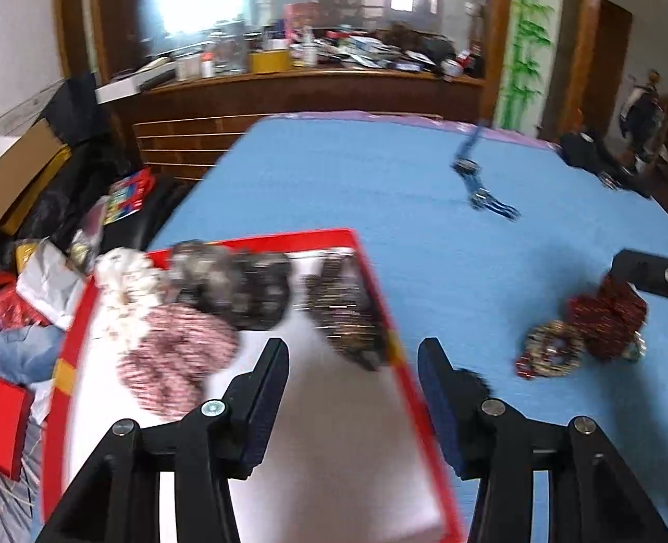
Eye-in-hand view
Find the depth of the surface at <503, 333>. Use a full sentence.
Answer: The surface at <503, 333> appears at a camera distance of 0.240m.
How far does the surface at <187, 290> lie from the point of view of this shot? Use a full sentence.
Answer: The surface at <187, 290> appears at a camera distance of 0.216m.
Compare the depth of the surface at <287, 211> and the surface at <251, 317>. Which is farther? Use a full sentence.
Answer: Given the surface at <287, 211> and the surface at <251, 317>, the farther one from the lens is the surface at <287, 211>.
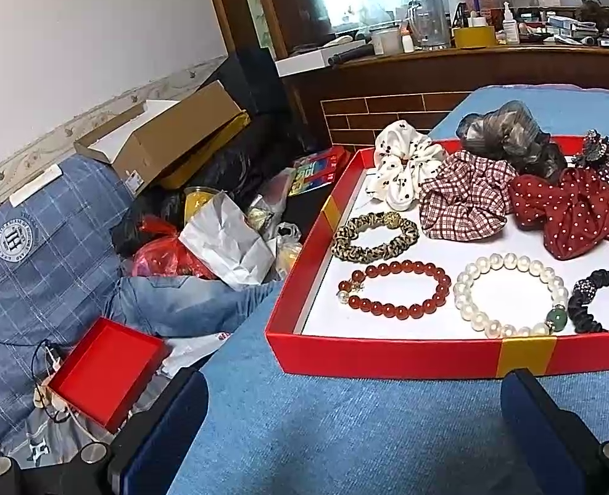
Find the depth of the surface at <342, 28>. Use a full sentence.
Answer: The surface at <342, 28> appears at a camera distance of 1.195m.
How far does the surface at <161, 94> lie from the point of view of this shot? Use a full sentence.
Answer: The surface at <161, 94> appears at a camera distance of 1.390m.
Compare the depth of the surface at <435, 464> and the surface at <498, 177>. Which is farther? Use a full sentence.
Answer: Given the surface at <435, 464> and the surface at <498, 177>, the farther one from the lens is the surface at <498, 177>.
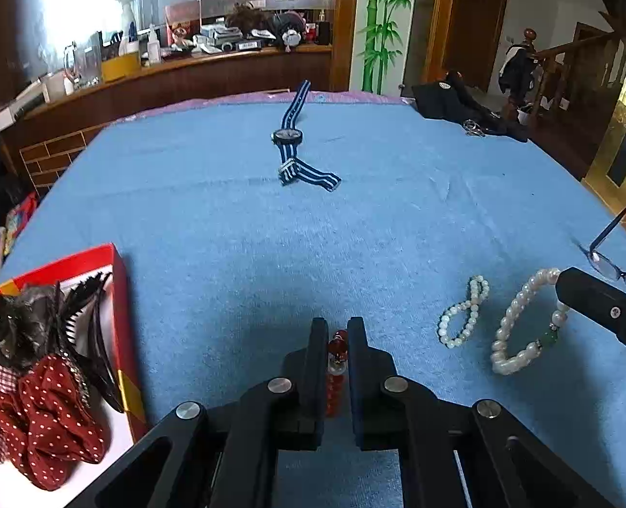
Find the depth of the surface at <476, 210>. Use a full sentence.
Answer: The surface at <476, 210> appears at a camera distance of 0.291m.
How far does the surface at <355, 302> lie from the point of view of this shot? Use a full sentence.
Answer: The surface at <355, 302> appears at a camera distance of 0.210m.
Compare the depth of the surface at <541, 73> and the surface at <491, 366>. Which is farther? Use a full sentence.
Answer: Given the surface at <541, 73> and the surface at <491, 366>, the farther one from the lens is the surface at <541, 73>.
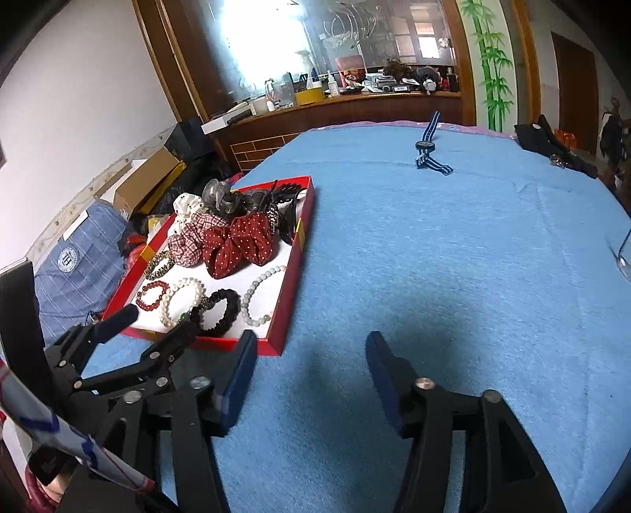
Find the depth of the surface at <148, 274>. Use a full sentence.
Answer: The surface at <148, 274> appears at a camera distance of 0.312m.
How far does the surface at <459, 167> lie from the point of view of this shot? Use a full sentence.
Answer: The surface at <459, 167> appears at a camera distance of 0.330m.
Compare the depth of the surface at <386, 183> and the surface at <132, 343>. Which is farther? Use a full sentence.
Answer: Given the surface at <386, 183> and the surface at <132, 343>, the farther one from the lens is the surface at <386, 183>.
